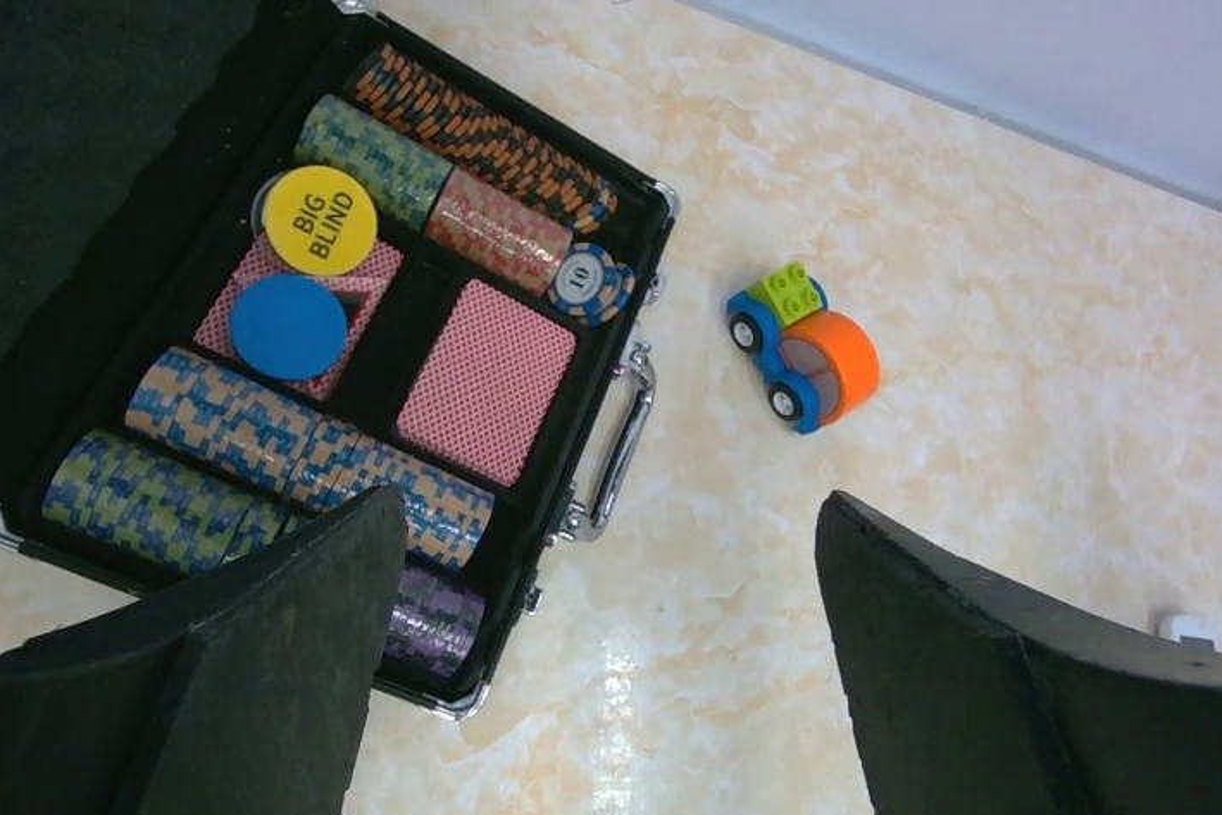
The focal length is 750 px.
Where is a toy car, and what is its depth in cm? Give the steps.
Location: (812, 348)
Endpoints: (764, 279), (844, 412)
Size in the image = sqrt((844 - 764)**2 + (412 - 279)**2) = 155 px
Physical size ~ 9.0 cm
Depth = focal length * physical size / size in the image = 750 * 9.0 / 155 = 43.5 cm
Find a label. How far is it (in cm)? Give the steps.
Location: (319, 219)
Endpoints: (294, 170), (345, 271)
Size in the image = sqrt((345 - 294)**2 + (271 - 170)**2) = 113 px
Physical size ~ 5.0 cm
Depth = focal length * physical size / size in the image = 750 * 5.0 / 113 = 33.2 cm
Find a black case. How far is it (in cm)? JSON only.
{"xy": [76, 142], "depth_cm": 28.1}
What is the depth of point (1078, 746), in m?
0.069
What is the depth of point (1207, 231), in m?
0.697
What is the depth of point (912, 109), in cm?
57.7
